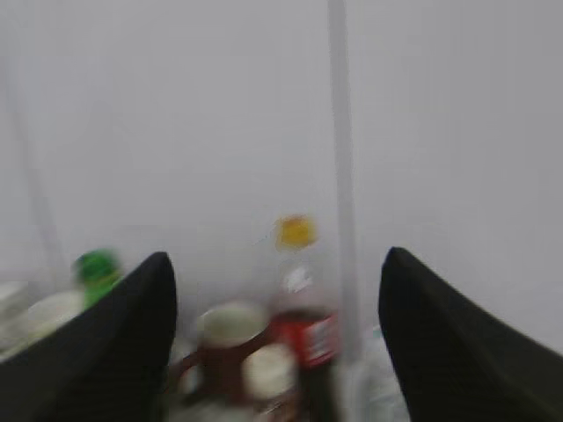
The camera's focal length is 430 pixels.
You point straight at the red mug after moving 4.3 centimetres to the left and 23.4 centimetres down.
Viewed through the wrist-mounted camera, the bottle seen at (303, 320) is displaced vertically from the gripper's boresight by 22.9 centimetres down.
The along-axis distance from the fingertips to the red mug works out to 24.6 centimetres.
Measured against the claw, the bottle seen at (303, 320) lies right.
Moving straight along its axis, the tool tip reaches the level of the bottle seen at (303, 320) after 25.1 centimetres.
